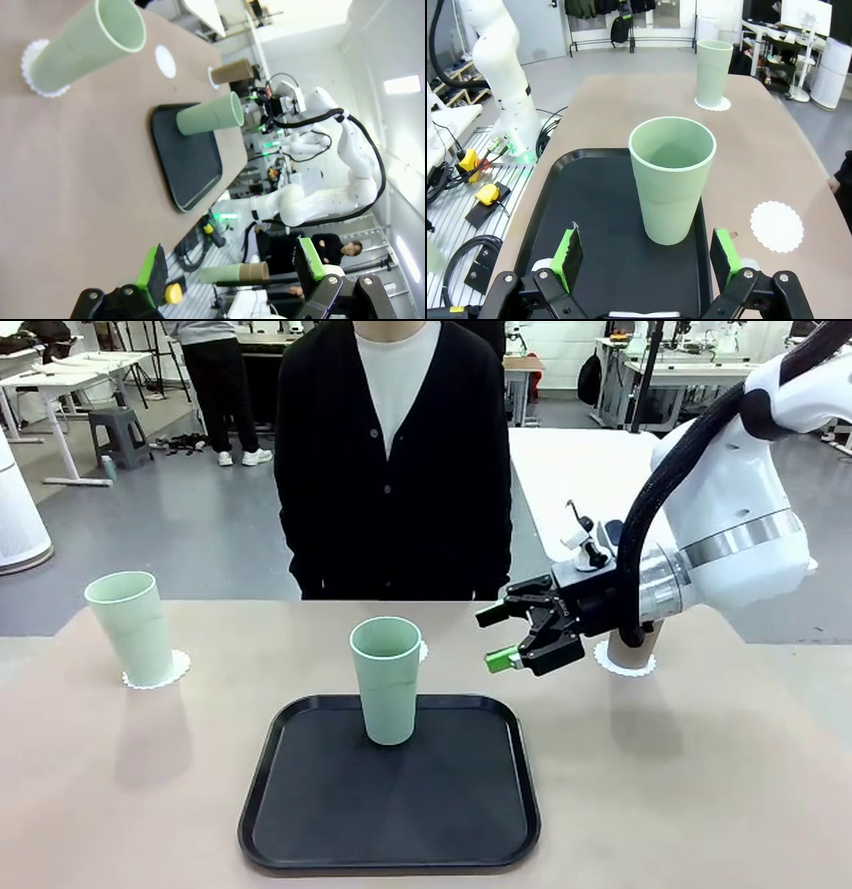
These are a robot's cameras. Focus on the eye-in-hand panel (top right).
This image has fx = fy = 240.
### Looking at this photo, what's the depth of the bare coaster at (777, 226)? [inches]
13.0 inches

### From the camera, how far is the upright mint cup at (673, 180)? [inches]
8.3 inches

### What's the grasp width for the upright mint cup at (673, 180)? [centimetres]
7.4 centimetres

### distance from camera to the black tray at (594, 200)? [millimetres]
386 millimetres

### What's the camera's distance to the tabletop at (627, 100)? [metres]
0.625 metres

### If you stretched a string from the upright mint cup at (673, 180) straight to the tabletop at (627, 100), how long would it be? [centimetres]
46.0 centimetres

